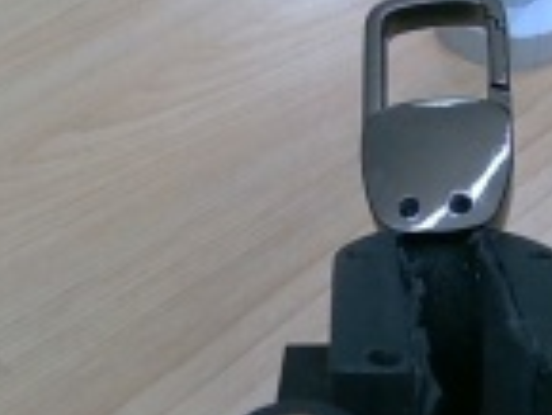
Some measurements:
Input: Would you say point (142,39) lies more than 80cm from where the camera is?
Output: nope
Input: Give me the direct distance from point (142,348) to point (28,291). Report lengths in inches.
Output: about 1.8in
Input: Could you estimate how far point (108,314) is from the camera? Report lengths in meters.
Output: about 0.264m
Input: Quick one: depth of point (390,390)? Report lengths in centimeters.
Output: about 7.8cm
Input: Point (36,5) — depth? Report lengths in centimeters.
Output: about 35.3cm
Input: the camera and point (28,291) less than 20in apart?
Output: yep
